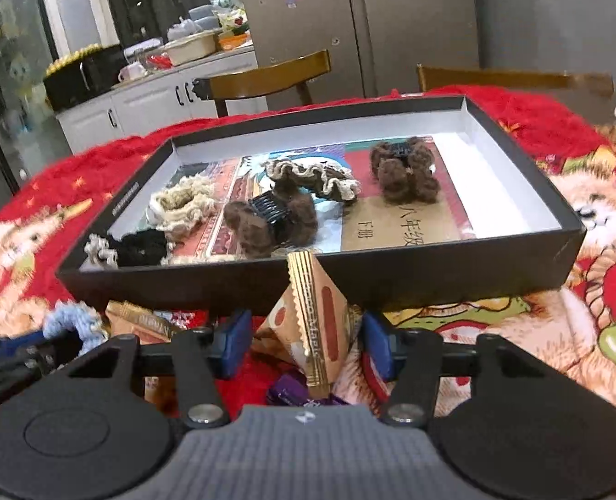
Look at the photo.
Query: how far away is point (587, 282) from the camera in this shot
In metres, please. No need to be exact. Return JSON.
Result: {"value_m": 0.15}
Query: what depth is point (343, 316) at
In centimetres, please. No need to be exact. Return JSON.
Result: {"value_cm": 14}
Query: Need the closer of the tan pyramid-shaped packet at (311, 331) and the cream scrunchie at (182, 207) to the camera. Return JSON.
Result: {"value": "tan pyramid-shaped packet"}
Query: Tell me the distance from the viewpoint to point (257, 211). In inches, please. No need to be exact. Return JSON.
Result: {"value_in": 8}
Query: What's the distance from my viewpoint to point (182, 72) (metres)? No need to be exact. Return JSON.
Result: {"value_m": 1.54}
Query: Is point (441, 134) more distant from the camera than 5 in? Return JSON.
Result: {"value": true}
